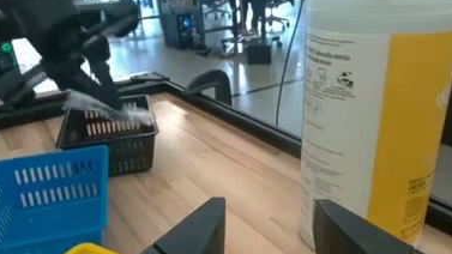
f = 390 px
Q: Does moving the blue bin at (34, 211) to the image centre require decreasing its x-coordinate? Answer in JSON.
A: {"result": "no"}
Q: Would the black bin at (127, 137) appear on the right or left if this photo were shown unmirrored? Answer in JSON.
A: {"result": "left"}
